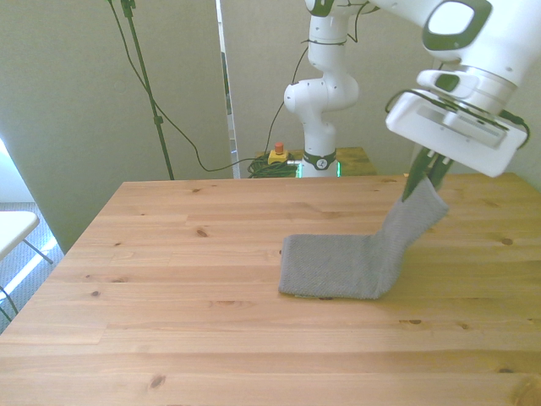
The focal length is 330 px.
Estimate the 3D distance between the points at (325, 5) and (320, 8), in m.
0.013
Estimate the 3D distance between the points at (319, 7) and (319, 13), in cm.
2.6
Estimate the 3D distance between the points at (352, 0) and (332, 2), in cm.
4.9
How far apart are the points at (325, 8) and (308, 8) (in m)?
0.043
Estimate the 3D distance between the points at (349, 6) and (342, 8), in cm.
1.7
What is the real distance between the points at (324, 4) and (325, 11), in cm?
2.2
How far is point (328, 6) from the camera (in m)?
0.787
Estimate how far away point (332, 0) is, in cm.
77.7
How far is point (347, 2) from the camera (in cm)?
79.1
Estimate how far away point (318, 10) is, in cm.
79.7
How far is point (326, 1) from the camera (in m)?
0.773
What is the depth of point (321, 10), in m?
0.797
